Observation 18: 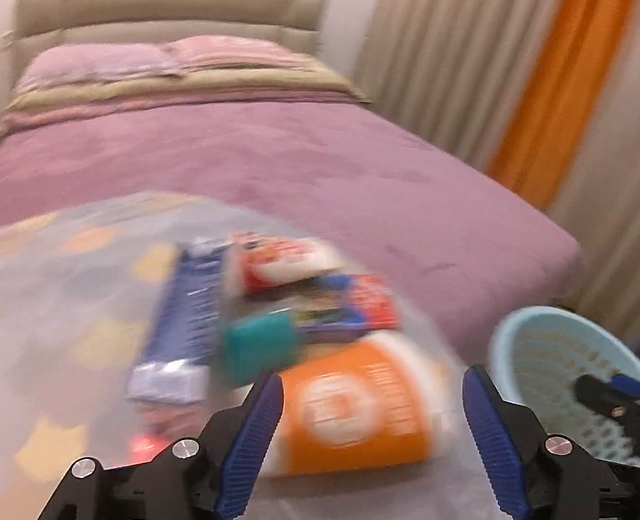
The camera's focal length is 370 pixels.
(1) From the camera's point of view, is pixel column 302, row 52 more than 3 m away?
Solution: no
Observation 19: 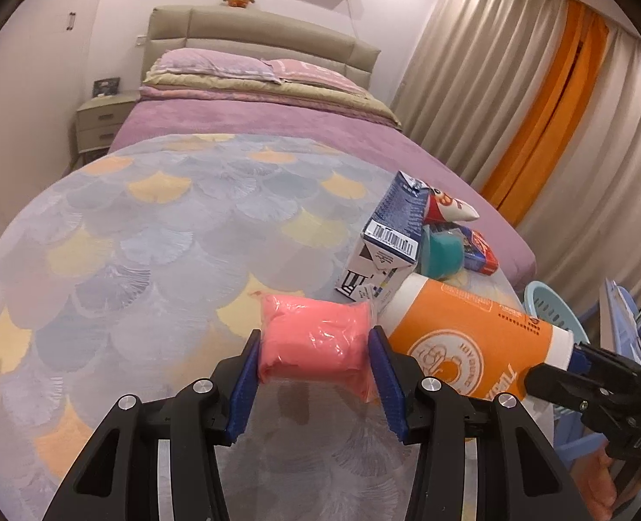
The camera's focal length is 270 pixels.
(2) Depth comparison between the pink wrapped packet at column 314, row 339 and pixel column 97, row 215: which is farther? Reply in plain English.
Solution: Between the pink wrapped packet at column 314, row 339 and pixel column 97, row 215, the object deeper in the scene is pixel column 97, row 215.
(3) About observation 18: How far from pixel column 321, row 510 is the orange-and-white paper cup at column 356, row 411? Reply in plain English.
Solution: The straight-line distance between the orange-and-white paper cup at column 356, row 411 and pixel column 321, row 510 is 0.067 m.
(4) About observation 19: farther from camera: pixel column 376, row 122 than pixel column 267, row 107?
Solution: yes
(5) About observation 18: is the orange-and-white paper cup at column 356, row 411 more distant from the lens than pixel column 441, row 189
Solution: no
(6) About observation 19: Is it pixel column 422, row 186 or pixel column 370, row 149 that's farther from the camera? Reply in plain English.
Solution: Between pixel column 422, row 186 and pixel column 370, row 149, the greater distance from the camera belongs to pixel column 370, row 149.
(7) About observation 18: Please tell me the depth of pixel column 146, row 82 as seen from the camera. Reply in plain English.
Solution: Pixel column 146, row 82 appears at a camera distance of 1.263 m.
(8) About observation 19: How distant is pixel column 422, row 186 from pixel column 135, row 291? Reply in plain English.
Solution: The real-world distance between pixel column 135, row 291 and pixel column 422, row 186 is approximately 0.260 m.
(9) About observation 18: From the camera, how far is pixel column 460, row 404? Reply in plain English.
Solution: Relative to the camera, pixel column 460, row 404 sits at a depth of 0.255 m.
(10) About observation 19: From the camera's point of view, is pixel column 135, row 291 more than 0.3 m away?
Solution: no
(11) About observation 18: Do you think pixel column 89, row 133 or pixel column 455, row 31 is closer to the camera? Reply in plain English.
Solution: Pixel column 89, row 133 and pixel column 455, row 31 differ in depth, and the closer of them is pixel column 89, row 133.
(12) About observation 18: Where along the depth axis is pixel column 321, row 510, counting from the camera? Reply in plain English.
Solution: The distance from the camera to pixel column 321, row 510 is 0.179 m.
